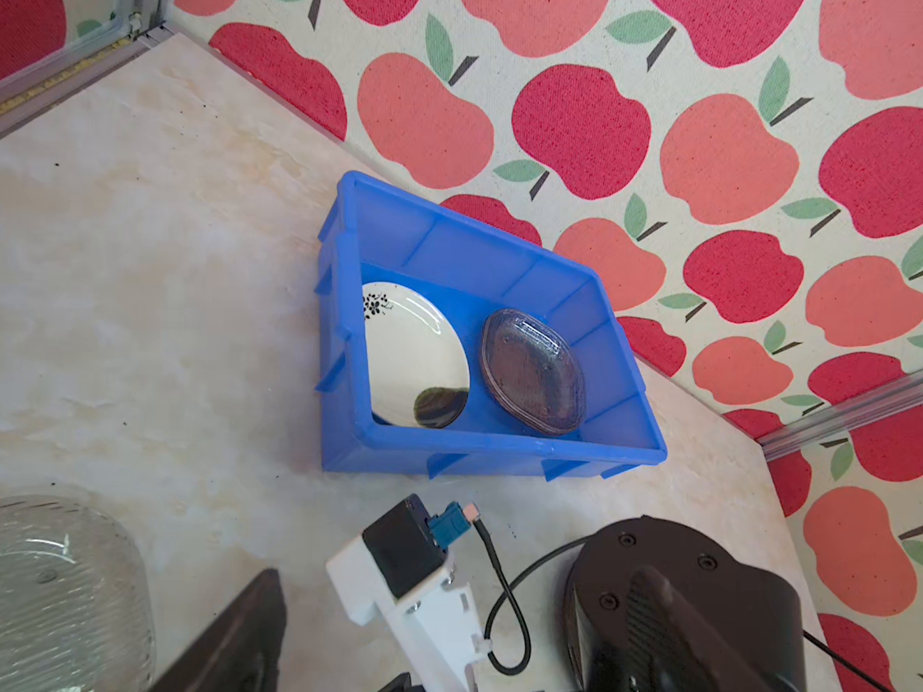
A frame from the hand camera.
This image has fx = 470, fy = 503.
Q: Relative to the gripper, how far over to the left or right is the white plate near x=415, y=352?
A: The left-right offset of the white plate near x=415, y=352 with respect to the end effector is 39 mm to the left.
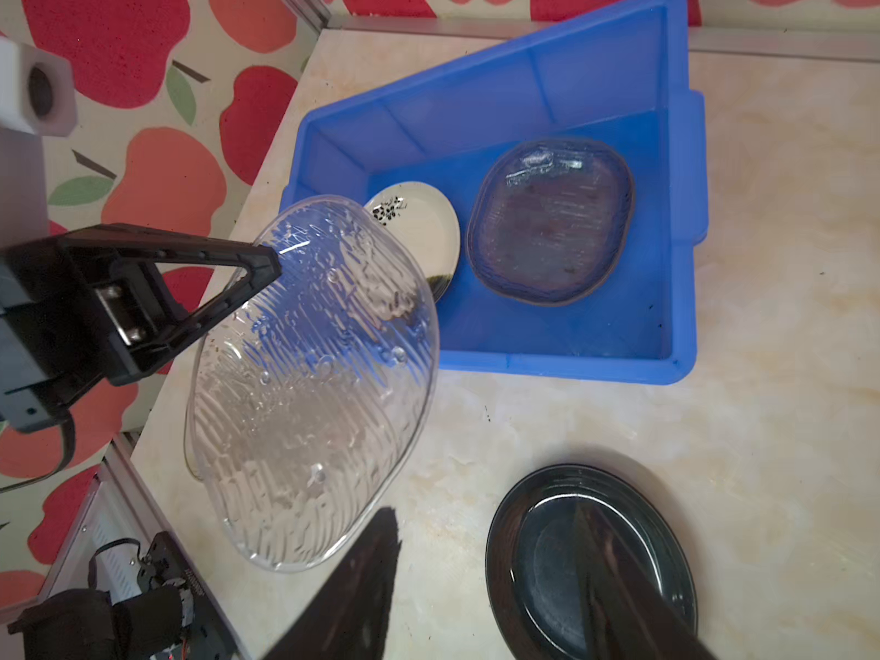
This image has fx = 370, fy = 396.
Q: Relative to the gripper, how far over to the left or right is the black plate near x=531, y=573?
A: The left-right offset of the black plate near x=531, y=573 with respect to the end effector is 41 mm to the right.
